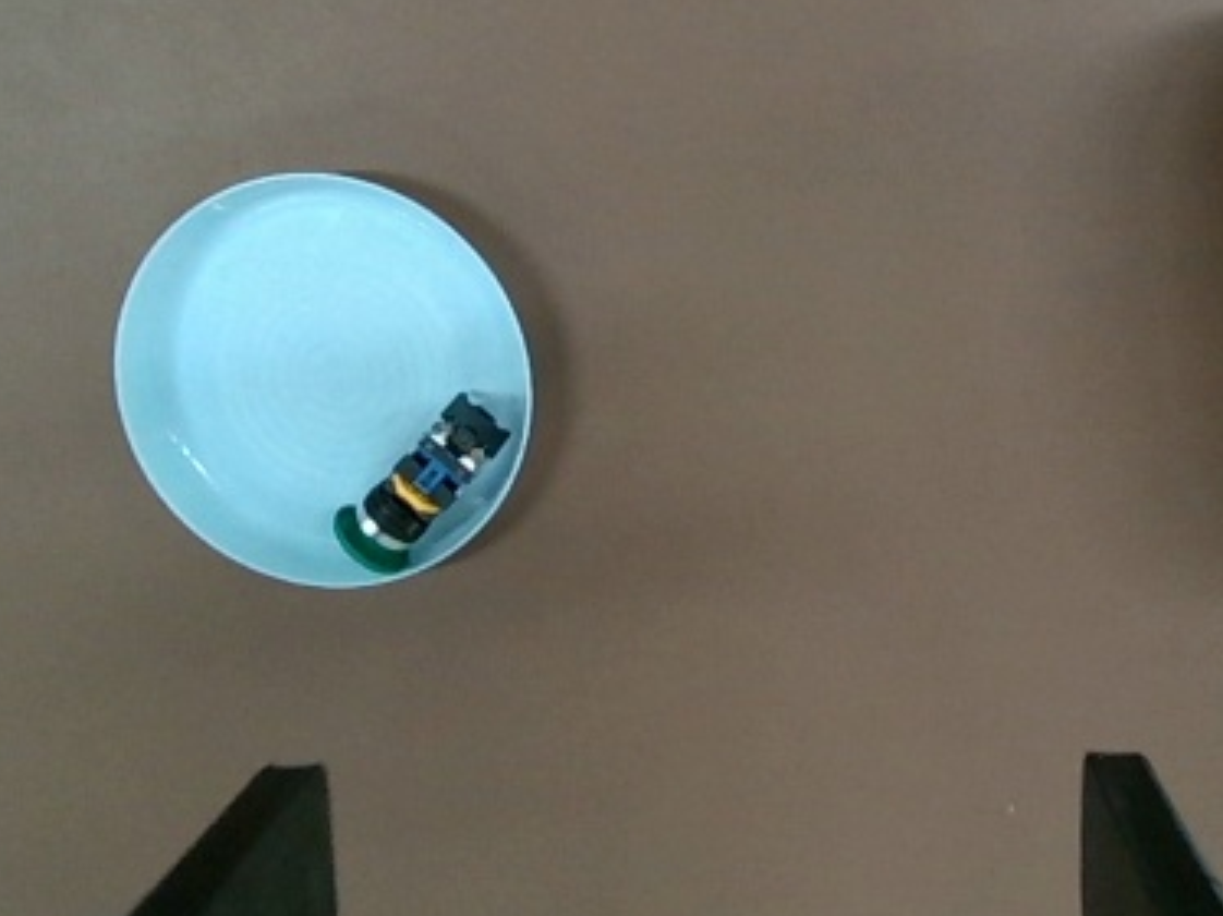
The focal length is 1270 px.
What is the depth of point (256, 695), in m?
0.601
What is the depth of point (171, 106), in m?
0.554
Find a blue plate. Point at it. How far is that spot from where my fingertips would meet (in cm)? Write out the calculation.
Where the fingertips would meet: at (716, 781), depth ≈ 16.4 cm
Blue plate: at (309, 318), depth ≈ 56.5 cm
Forward = object depth − fingertip depth = 56.5 − 16.4 = 40.1 cm
Right of the fingertips ≈ -20.7 cm
Down from the fingertips ≈ -5.5 cm
Distance = √(forward² + right² + down²) = √(40.1² + (-20.7)² + (-5.5)²) = 45.5 cm
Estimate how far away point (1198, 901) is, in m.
0.115
